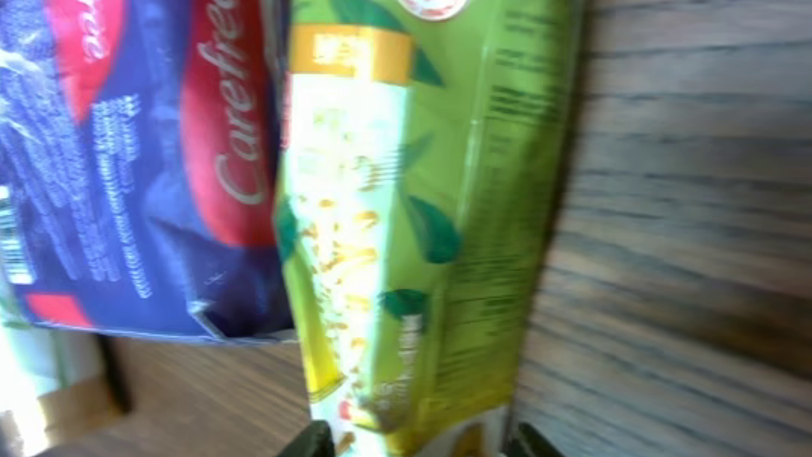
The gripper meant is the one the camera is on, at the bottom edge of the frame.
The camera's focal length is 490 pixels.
Please tell me if, in the camera image, the end effector must shift up or down to be aimed at the purple pack. Reply in plain English. -> Looks like up.
Please tell me if, in the camera image, the end effector must shift up or down to be aimed at the green packet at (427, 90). Reply in plain English. -> Looks like up.
Give the horizontal offset in the image from the fingertips to the purple pack. Reply in plain English. -> Should be 0.069 m left.
How far must the jaws travel forward to reach the level of the green packet? Reply in plain English. -> That'd be 0.018 m.
How much lateral travel brings the tool tip in line with the green packet? Reply in plain English. -> Looks like 0.002 m right.
